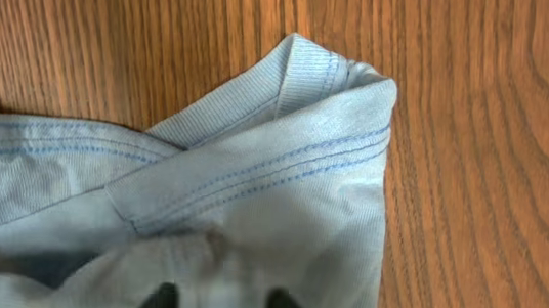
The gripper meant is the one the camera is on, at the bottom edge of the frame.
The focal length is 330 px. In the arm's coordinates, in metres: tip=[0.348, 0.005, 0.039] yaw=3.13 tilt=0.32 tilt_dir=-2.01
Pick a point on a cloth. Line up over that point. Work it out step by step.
Cloth: at (62, 213)
Where the gripper would land: (211, 262)
Gap right in the image ≈ -0.054 m
Gap up in the image ≈ 0.017 m
Image right, in the arm's axes = (cos(yaw), sin(yaw)) = (cos(3.13), sin(3.13)) = (-1.000, 0.012)
Image up, in the arm's axes = (-sin(yaw), cos(yaw)) = (-0.012, -1.000)
Move = gap right × image right + gap up × image up = -0.054 × (-1.000, 0.012) + 0.017 × (-0.012, -1.000) = (0.054, -0.018) m
New position = tip + move = (0.348, 0.005) + (0.054, -0.018) = (0.402, -0.013) m
Length of the move = √(0.054² + (-0.018)²) = 0.057 m
Lined up to begin with (within 0.02 m)? 0.057 ≥ 0.02, so no
